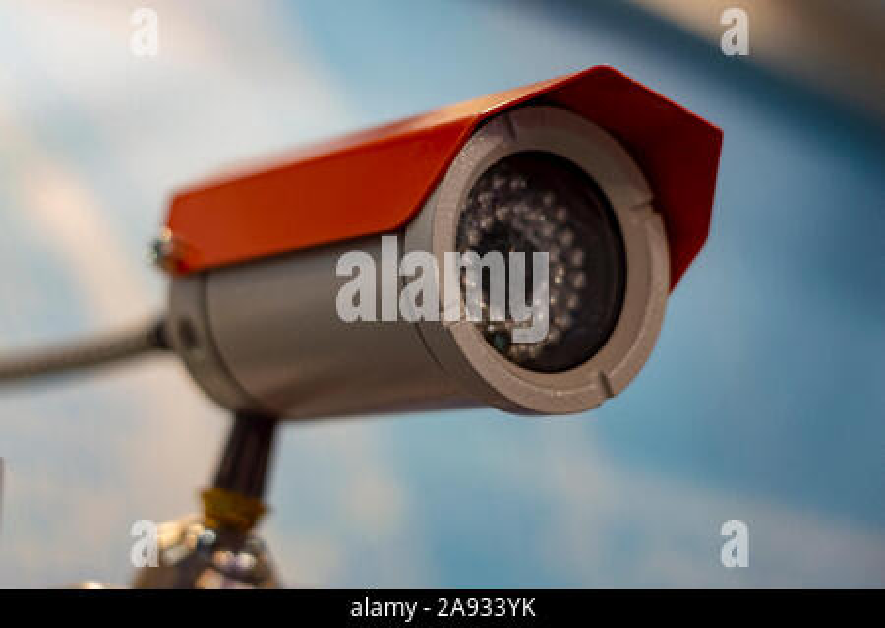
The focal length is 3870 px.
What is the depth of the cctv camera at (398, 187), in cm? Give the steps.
Edges: (173, 197), (714, 207)
Actual span ~ 12.4 cm
Span in the image = sqrt((714 - 173)**2 + (207 - 197)**2) = 541 px
Depth = focal length * actual span / span in the image = 3870 * 12.4 / 541 = 88.7 cm
